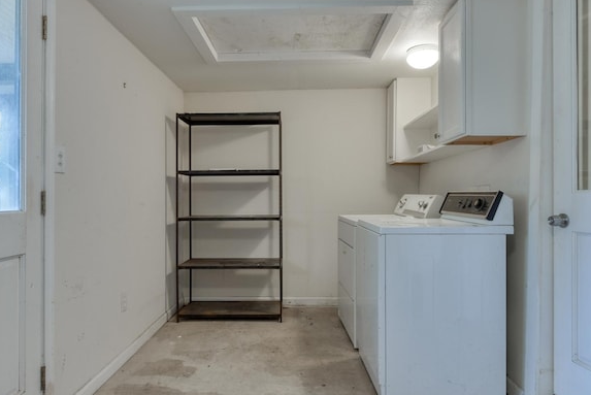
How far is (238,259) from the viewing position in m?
3.05

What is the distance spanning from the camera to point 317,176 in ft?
10.4

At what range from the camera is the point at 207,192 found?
3125mm

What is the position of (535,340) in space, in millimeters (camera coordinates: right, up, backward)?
(1115, -666, -1593)

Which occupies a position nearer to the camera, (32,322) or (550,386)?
(32,322)

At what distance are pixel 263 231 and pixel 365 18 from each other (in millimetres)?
1939

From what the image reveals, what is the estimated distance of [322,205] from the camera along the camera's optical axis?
3.16 m

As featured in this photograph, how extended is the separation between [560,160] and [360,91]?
74.5 inches

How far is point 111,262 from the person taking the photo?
1895 millimetres

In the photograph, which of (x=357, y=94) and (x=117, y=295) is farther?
(x=357, y=94)

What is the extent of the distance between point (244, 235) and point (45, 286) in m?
1.83

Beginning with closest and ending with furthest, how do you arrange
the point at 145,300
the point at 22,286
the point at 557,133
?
1. the point at 22,286
2. the point at 557,133
3. the point at 145,300

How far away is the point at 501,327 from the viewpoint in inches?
65.1

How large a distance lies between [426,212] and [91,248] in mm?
2051

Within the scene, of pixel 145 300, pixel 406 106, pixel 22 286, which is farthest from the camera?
pixel 406 106

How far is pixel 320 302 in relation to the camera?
10.3 feet

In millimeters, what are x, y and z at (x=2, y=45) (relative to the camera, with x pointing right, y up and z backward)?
(-1129, 584, -1228)

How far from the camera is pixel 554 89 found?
1.57 metres

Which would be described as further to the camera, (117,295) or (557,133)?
(117,295)

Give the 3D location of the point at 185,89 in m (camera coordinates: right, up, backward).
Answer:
(-1.03, 1.01, -3.04)

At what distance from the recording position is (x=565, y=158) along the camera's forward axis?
152 centimetres

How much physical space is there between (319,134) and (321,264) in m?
1.23

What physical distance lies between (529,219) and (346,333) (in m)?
1.48
